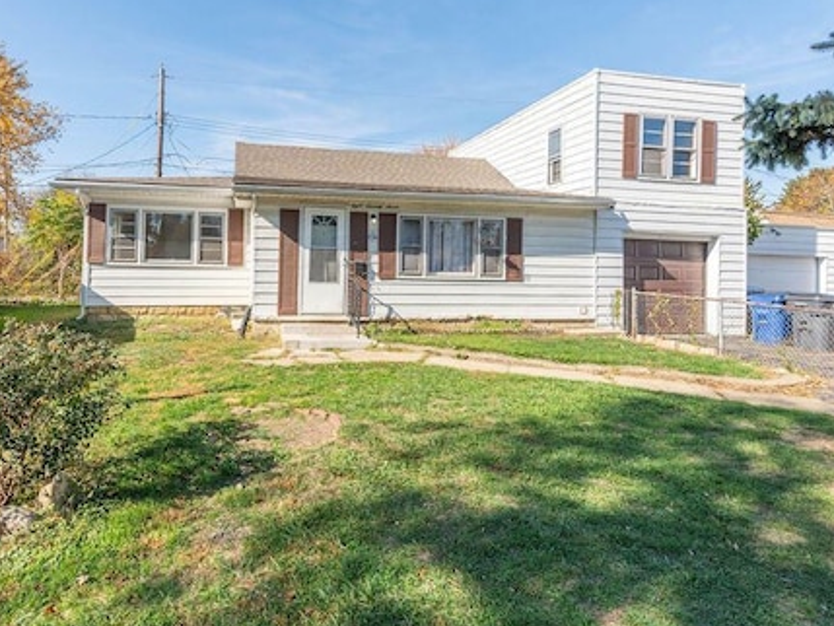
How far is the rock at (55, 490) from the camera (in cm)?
310.4
